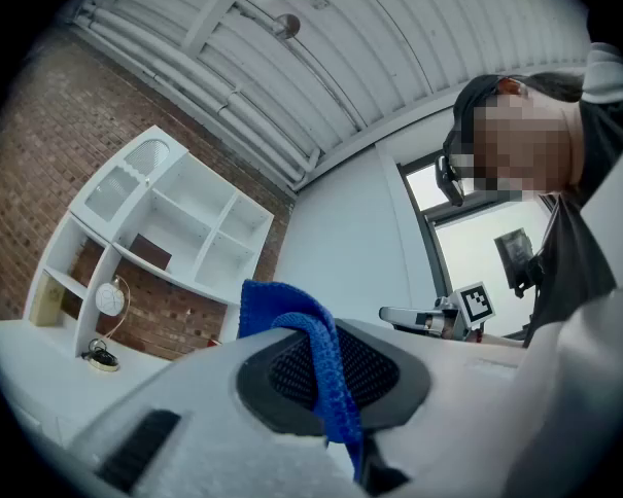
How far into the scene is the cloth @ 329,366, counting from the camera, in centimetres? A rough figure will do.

Approx. 8 cm

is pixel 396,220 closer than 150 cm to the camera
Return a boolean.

True

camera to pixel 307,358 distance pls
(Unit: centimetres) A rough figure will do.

Approx. 9 cm

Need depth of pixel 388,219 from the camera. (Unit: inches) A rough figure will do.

Approx. 33 in

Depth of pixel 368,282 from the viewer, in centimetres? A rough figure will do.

Approx. 75 cm

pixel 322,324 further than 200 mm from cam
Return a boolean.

False

